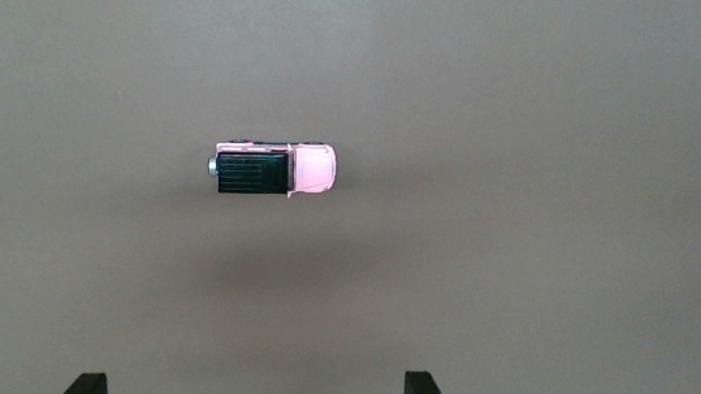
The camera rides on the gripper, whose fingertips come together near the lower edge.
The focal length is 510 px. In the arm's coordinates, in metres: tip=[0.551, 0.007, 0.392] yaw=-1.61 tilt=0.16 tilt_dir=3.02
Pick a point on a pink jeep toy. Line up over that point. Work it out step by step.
Pink jeep toy: at (249, 167)
Going straight down, the gripper lands at: (282, 167)
Error right in the picture ≈ -0.032 m
Error up in the picture ≈ 0.003 m
Picture right, in the arm's axes = (cos(yaw), sin(yaw)) = (cos(-1.61), sin(-1.61)) = (-0.039, -0.999)
Picture up, in the arm's axes = (-sin(yaw), cos(yaw)) = (0.999, -0.039)
Move = error right · picture right + error up · picture up = -0.032 · (-0.039, -0.999) + 0.003 · (0.999, -0.039) = (0.004, 0.032) m
Goal = tip + move = (0.551, 0.007) + (0.004, 0.032) = (0.555, 0.039) m
Length of the move = √(0.004² + 0.032²) = 0.032 m
Lined up before moving (within 0.02 m)? 0.032 ≥ 0.02, so no
